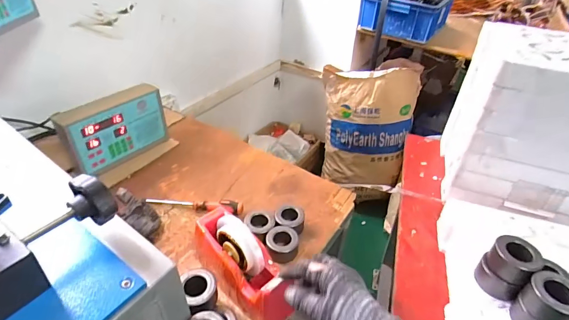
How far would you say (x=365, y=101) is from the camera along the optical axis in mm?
1367

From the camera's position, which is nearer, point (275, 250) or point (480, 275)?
point (480, 275)

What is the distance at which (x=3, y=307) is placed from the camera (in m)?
0.36

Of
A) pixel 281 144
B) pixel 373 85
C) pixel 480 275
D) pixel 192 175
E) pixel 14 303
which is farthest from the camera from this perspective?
pixel 281 144

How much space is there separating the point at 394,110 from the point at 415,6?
398 mm

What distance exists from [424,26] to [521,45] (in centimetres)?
72.9

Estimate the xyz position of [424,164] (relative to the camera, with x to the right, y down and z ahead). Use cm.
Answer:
(34.9, 1.0, 84.6)

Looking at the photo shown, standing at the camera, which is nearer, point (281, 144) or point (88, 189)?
point (88, 189)

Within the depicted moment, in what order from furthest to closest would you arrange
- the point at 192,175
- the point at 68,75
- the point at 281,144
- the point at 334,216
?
the point at 281,144, the point at 68,75, the point at 192,175, the point at 334,216

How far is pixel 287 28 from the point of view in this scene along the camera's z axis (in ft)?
5.33

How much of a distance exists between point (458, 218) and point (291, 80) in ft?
4.14

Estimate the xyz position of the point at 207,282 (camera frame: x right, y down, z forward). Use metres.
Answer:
(-0.117, 0.187, 0.539)

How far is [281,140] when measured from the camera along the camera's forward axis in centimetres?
169.8

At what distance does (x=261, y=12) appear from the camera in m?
1.55

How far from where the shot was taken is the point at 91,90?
102.9 centimetres

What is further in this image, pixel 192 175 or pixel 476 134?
pixel 192 175

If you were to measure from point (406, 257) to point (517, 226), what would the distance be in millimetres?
195

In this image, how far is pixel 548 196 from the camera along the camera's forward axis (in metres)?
0.63

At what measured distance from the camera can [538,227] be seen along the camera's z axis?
23.93 inches

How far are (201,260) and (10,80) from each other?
0.66m

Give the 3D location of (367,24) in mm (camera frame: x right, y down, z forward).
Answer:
(340, -557, 1380)

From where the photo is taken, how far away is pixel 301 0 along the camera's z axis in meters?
1.52

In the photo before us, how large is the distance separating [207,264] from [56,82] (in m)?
0.69
